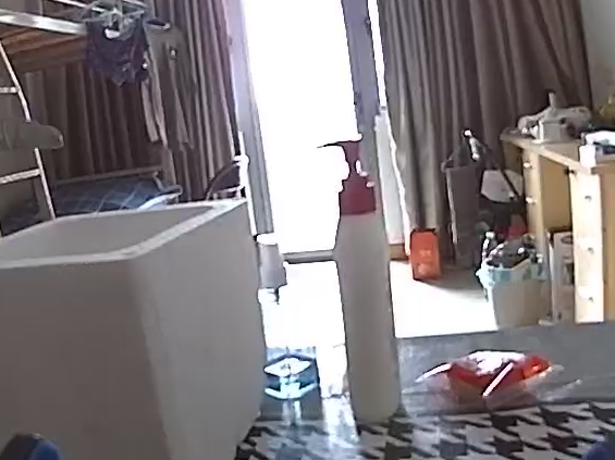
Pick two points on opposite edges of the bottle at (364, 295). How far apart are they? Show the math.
Actual size ≈ 19.9 cm
Edges: (350, 141), (377, 422)
Apparent size = √((377 − 350)² + (422 − 141)²) = 282 px
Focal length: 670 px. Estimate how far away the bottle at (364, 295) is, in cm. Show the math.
Distance = focal length × actual size ÷ apparent size = 670 × 19.9 ÷ 282 = 47.3 cm
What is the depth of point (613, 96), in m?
2.812
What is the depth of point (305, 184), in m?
4.168
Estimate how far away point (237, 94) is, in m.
3.981
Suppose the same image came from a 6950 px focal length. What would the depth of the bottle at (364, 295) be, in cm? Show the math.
Distance = focal length × actual size ÷ apparent size = 6950 × 19.9 ÷ 282 = 490.4 cm
